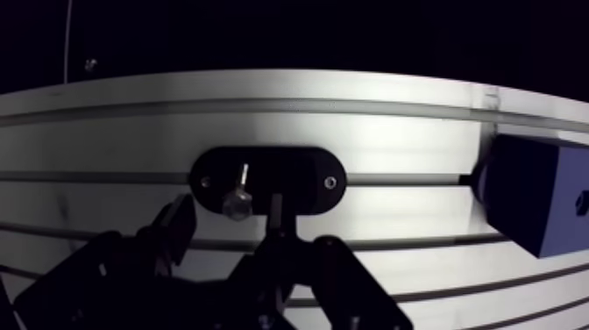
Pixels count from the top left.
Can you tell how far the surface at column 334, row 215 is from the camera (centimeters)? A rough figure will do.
around 24 centimeters

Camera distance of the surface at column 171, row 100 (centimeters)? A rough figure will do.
around 22 centimeters

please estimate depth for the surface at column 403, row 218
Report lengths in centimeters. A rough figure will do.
around 24 centimeters

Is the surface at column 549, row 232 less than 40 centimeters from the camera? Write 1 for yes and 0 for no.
1

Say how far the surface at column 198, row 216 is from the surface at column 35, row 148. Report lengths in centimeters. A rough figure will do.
around 16 centimeters

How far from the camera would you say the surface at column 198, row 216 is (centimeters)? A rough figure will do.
around 23 centimeters

